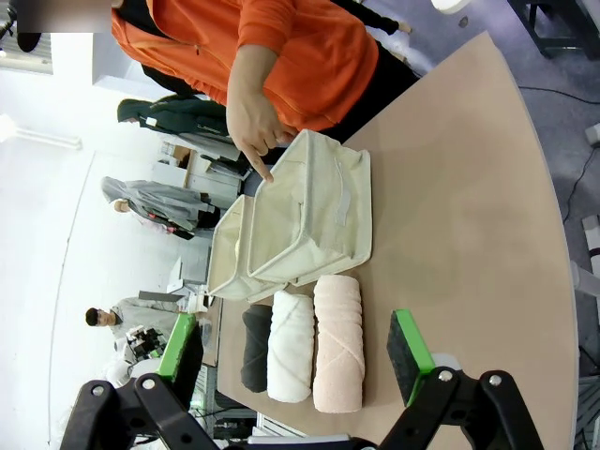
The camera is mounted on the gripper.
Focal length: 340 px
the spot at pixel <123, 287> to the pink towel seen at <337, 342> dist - 16.2 ft
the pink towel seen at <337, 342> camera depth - 1.6 ft
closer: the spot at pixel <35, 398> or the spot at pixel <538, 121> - the spot at pixel <538, 121>
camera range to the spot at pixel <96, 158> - 15.0 ft
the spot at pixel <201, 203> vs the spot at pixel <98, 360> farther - the spot at pixel <98, 360>
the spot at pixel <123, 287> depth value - 14.9 ft
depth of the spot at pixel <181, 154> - 16.2 ft
